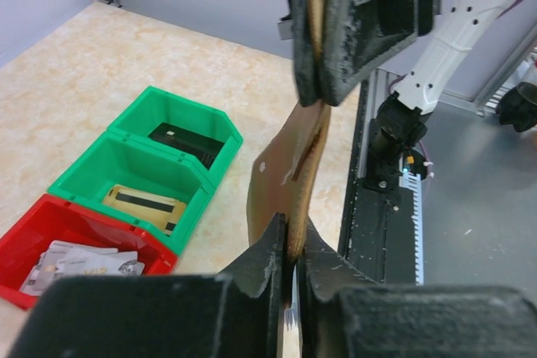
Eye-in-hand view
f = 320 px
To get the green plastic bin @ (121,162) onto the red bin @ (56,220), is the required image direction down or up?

Down.

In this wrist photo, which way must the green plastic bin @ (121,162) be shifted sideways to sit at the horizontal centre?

Right.

